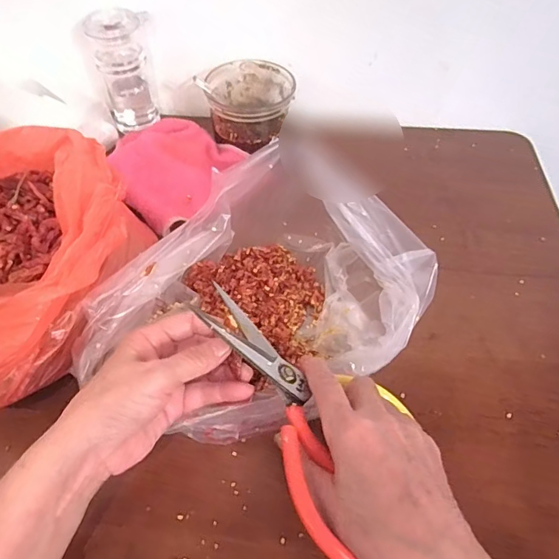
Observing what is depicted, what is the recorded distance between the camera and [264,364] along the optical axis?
0.307m

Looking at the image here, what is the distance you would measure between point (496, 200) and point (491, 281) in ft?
0.395

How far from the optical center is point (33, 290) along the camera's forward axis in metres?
0.312

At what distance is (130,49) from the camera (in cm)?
52.4

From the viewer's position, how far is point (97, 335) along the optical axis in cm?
33.2

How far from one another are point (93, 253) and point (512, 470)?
1.159ft

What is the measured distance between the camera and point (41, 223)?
39.7 cm

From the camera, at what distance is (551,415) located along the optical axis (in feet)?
1.222

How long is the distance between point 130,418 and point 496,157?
525mm

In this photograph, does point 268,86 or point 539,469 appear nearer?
point 539,469

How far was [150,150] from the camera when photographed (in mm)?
509

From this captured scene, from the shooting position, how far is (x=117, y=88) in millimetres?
570

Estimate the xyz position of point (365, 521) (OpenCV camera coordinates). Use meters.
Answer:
(0.045, 0.126, 0.238)

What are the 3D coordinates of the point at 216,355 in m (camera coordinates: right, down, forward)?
(-0.044, 0.052, 0.314)

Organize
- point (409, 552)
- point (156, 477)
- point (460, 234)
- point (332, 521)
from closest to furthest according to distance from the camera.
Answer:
point (409, 552)
point (332, 521)
point (156, 477)
point (460, 234)

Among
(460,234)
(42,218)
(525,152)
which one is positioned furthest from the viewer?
(525,152)

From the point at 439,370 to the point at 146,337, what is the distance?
25.0 cm

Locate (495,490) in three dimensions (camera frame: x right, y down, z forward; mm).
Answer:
(160, 156, 338)

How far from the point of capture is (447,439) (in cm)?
36.0

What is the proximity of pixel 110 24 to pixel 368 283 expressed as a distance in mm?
402

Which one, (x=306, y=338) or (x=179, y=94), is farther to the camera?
(x=179, y=94)

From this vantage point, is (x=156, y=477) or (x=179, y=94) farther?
(x=179, y=94)
